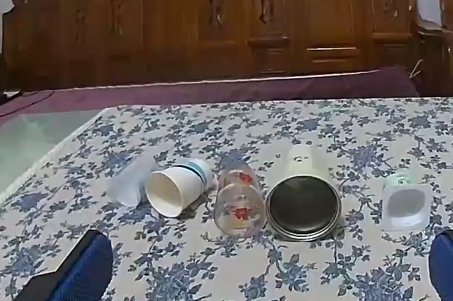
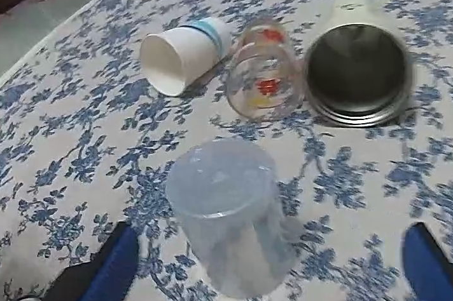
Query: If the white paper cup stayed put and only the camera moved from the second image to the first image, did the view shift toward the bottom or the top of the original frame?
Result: the top
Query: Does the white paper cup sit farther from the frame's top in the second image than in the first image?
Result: no
